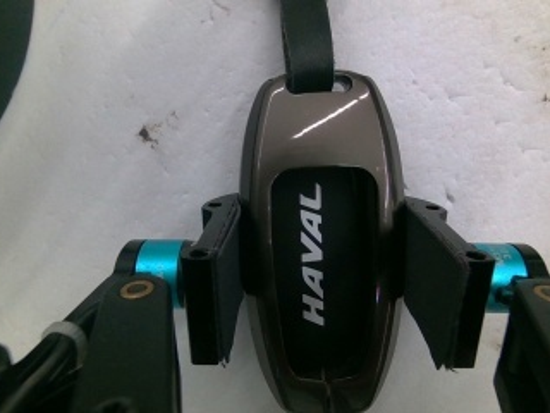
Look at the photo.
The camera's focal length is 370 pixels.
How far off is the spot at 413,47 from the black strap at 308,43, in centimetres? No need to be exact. 4
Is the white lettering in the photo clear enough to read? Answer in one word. Yes
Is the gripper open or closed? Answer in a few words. Closed on the key fob
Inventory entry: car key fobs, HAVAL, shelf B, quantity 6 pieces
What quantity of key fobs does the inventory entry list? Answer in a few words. 6 pieces
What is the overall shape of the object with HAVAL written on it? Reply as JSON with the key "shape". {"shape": "elongated oval"}
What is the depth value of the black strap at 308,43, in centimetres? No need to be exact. 8
